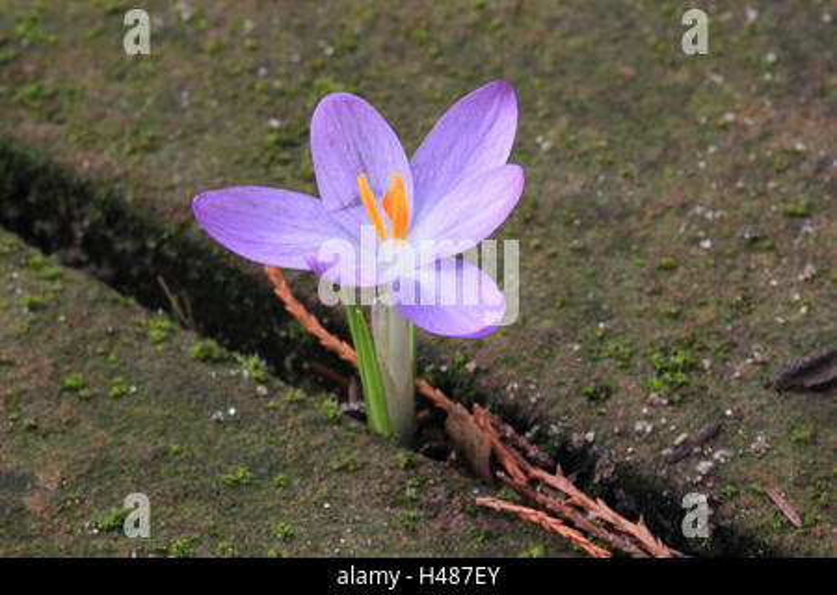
dist the crocus flower located at (391, 209) to the spot at (718, 417) (mm) ... 81
distance between the purple crocus petal located at (266, 224) and the orange stamen located at (397, 209) (mm) ... 21
the crocus flower located at (391, 209) depth (mm) ... 255
the spot at (637, 387) / the spot at (445, 350) distance (mm) ... 38
